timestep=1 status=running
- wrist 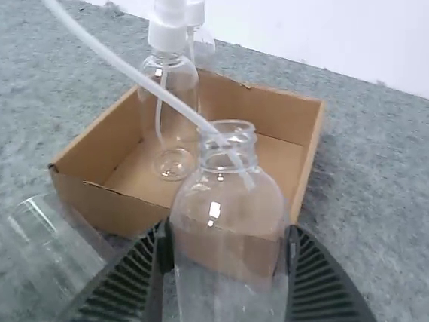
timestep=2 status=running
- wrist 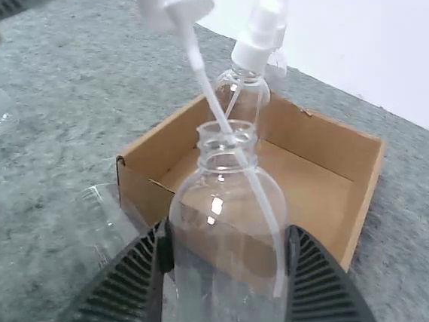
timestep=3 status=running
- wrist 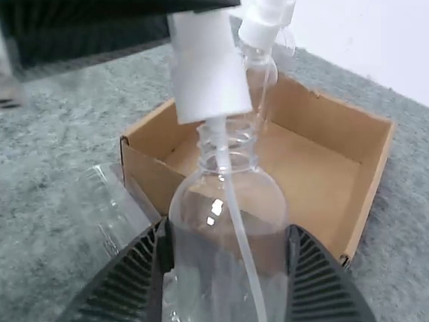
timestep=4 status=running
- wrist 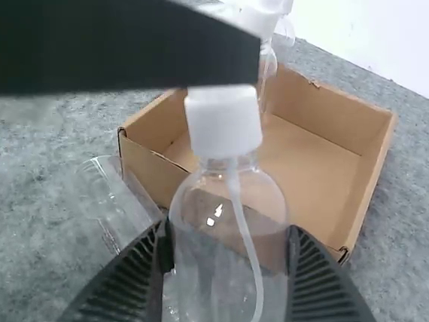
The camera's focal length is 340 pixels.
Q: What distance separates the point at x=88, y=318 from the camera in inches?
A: 3.3
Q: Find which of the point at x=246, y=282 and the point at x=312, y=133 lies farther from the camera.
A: point at x=312, y=133
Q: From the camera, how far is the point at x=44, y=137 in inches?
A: 10.9
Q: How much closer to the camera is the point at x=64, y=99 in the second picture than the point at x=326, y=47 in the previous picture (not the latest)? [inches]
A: 3.6
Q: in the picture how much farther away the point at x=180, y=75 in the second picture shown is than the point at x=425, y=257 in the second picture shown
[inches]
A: 6.0
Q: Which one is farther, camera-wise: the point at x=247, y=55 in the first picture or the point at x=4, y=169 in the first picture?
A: point at x=247, y=55 in the first picture
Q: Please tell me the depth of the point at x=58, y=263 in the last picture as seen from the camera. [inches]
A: 8.0
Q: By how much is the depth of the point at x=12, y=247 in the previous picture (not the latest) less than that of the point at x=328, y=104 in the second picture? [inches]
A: 9.4
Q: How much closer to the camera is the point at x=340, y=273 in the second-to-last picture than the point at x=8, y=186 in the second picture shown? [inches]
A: 7.2
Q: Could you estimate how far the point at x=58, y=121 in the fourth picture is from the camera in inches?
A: 11.5
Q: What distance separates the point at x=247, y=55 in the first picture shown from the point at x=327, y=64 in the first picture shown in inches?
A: 4.2
